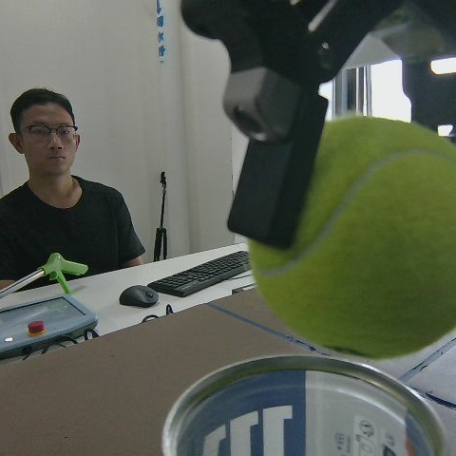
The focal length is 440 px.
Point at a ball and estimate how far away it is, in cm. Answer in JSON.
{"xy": [386, 265], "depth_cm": 15.0}
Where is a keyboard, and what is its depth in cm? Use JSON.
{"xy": [191, 280], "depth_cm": 125.1}
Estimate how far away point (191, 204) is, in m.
2.72
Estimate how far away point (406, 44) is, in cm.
18.5
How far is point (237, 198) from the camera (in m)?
0.16
